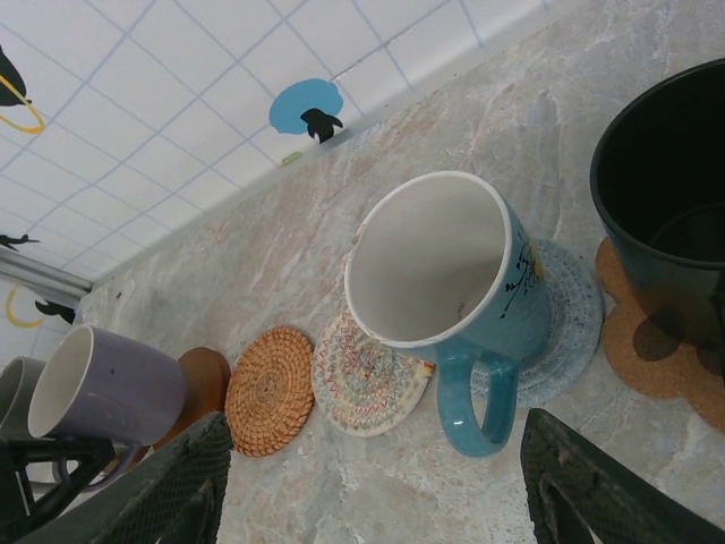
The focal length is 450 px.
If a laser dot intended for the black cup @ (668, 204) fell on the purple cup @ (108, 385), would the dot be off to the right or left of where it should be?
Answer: Left.
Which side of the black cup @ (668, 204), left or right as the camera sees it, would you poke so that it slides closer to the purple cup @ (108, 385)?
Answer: Right.
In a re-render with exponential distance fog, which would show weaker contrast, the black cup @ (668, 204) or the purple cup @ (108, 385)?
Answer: The purple cup.
